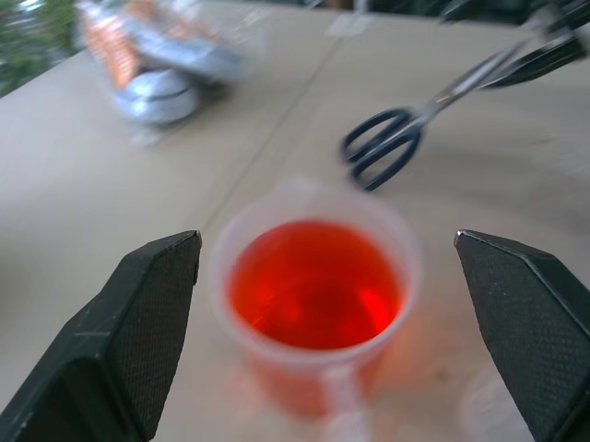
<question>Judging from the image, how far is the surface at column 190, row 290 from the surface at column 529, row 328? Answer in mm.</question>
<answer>76 mm</answer>
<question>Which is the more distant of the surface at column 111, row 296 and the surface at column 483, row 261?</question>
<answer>the surface at column 483, row 261</answer>
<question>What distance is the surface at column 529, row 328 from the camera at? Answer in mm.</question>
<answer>71 mm</answer>
